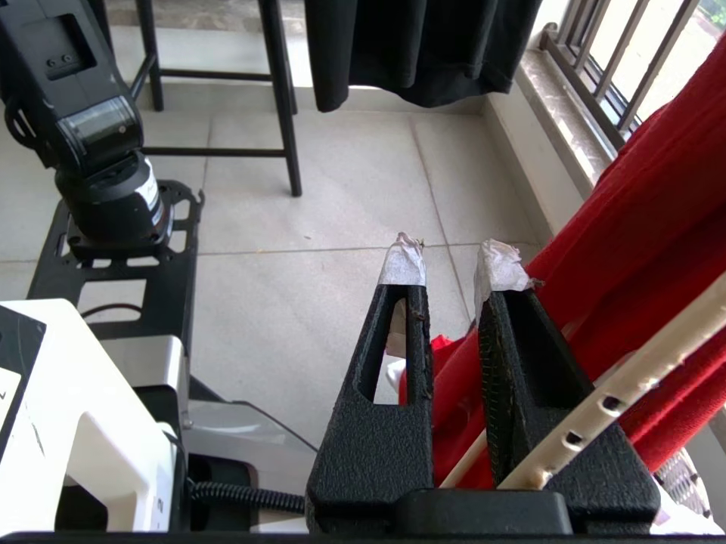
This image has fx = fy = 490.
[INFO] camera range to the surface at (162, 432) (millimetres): 417
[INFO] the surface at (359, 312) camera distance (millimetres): 1111
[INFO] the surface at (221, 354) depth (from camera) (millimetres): 1033
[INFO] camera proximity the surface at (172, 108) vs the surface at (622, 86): surface at (622, 86)
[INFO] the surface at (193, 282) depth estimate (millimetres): 564
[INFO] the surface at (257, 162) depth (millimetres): 1418
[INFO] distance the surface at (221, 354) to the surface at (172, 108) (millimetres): 884
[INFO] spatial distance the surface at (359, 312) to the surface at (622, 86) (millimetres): 815
